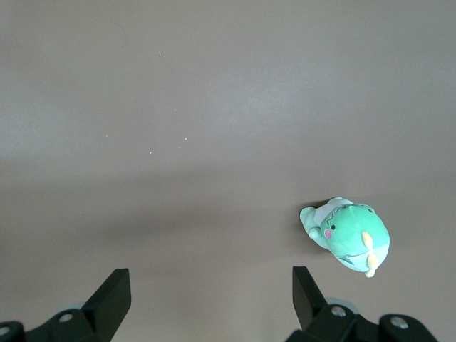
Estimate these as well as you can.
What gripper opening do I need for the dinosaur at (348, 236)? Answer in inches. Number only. 3.9
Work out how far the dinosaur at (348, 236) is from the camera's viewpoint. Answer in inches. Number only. 17.1
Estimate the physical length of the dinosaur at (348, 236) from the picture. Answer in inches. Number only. 5.9
